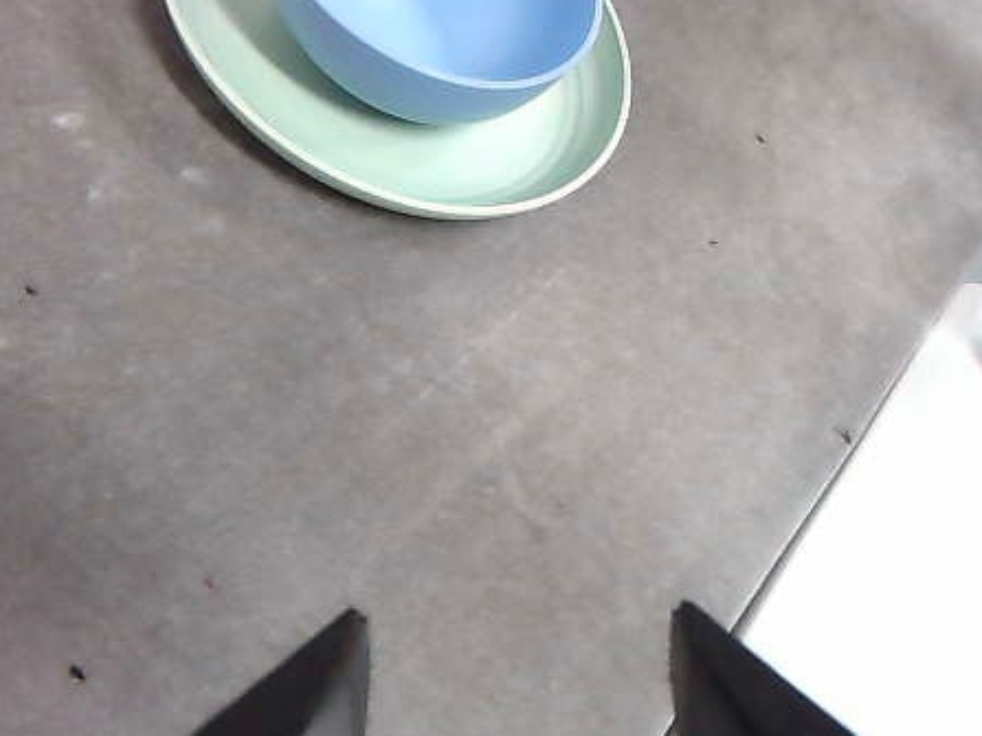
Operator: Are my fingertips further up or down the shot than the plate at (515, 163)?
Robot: down
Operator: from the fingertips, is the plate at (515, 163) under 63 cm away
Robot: yes
